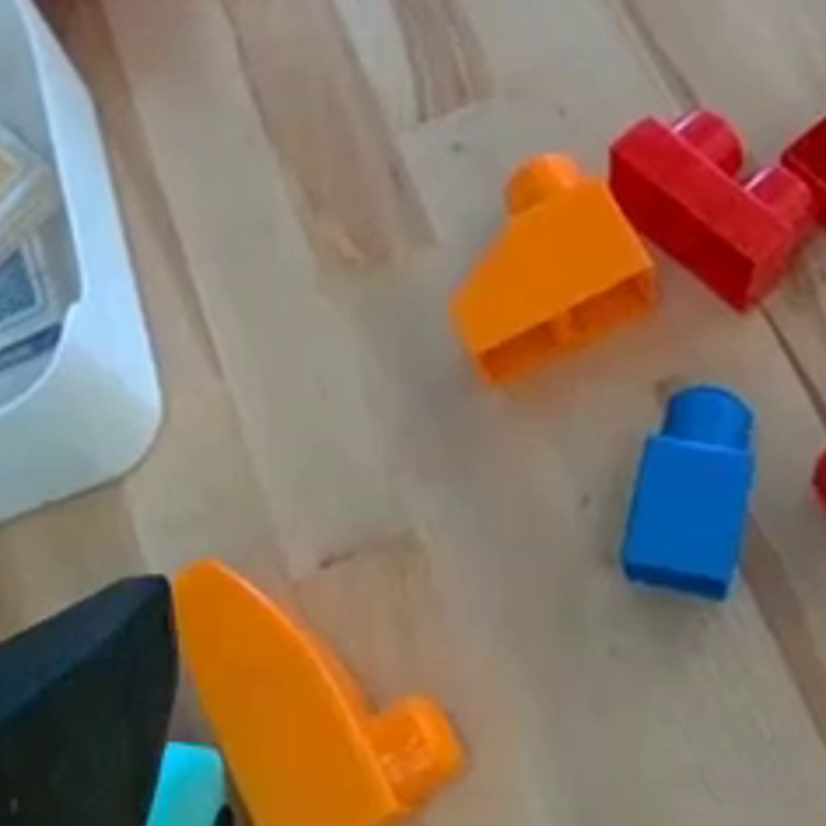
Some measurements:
The estimated width of the red stud block at (726, 222) is 0.040 m.
